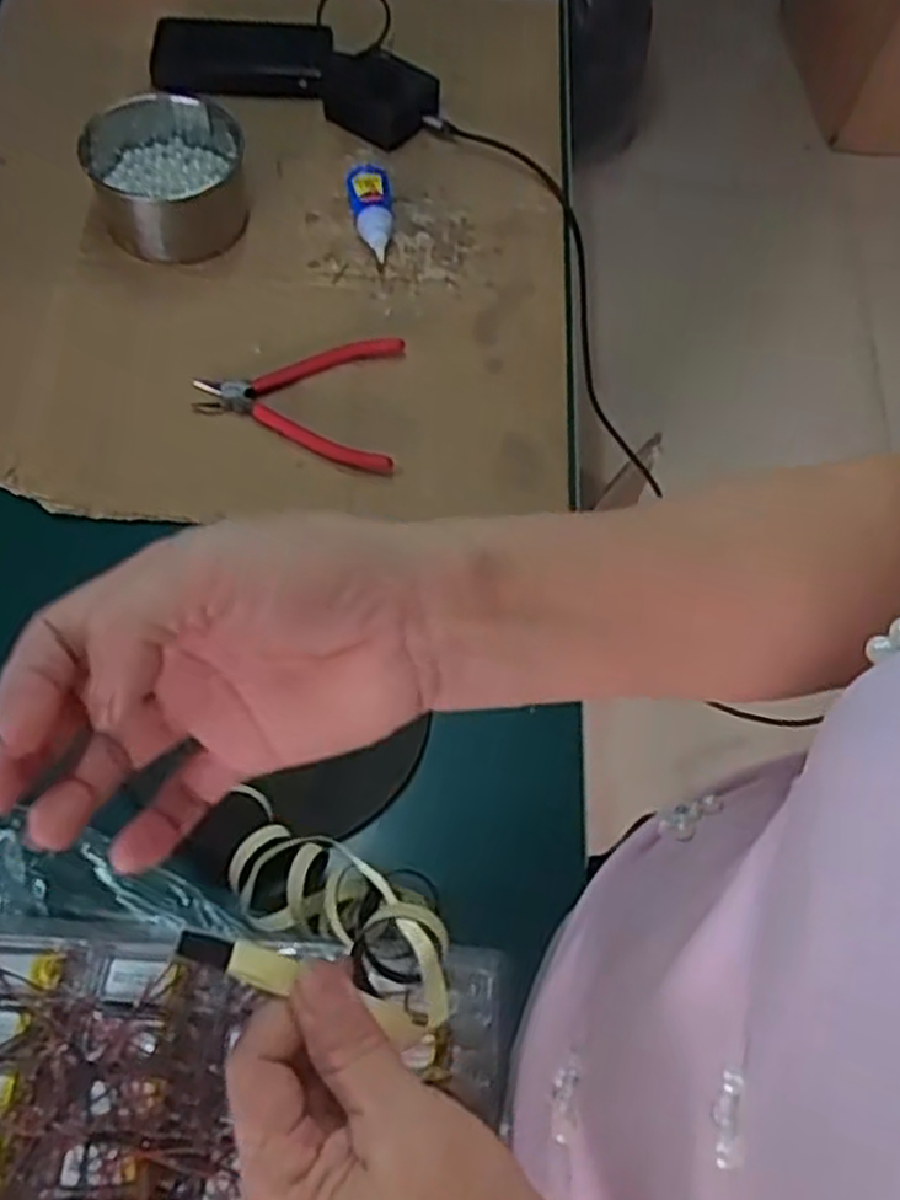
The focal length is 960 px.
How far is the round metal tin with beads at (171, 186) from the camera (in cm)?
79.2
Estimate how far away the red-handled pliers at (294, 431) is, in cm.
69.6
